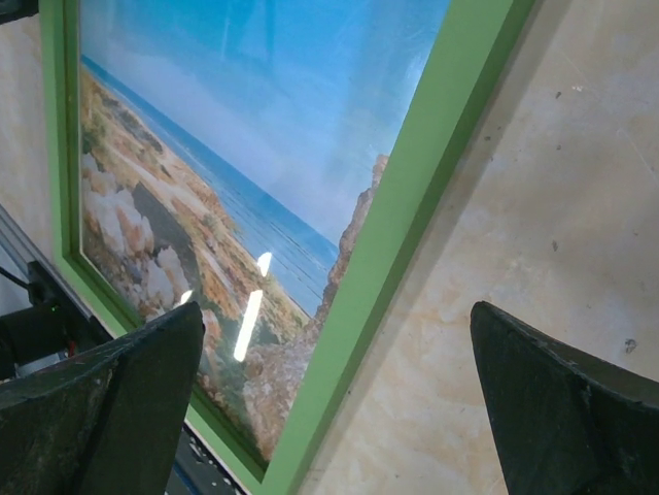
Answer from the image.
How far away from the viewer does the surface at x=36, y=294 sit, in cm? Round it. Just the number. 59
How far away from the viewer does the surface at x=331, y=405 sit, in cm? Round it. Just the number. 26
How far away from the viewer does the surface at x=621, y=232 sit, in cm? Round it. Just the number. 15
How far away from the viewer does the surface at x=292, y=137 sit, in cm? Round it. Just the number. 24
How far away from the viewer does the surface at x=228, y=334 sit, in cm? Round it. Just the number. 33
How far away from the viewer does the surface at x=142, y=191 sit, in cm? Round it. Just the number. 36
